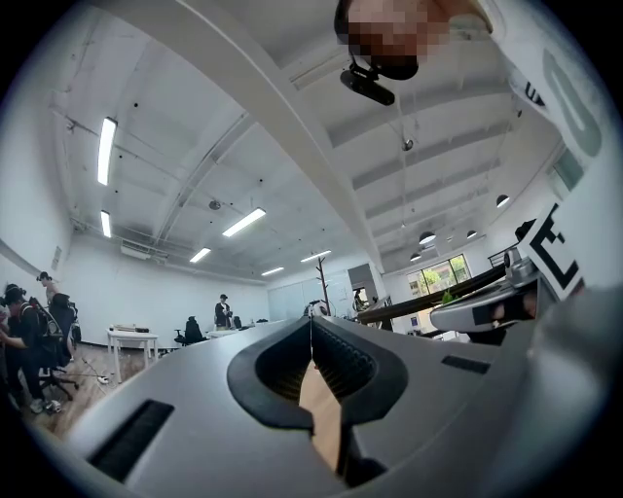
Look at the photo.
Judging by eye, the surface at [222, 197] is 296 centimeters from the camera.
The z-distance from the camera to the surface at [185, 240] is 398 centimeters.
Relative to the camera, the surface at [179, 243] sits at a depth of 401 centimeters.
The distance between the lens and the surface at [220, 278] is 546 centimeters.
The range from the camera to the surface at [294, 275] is 655 centimeters.
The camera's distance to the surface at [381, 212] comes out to 448 centimeters.
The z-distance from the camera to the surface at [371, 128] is 199 centimeters.
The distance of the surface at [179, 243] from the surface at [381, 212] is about 686 centimeters.
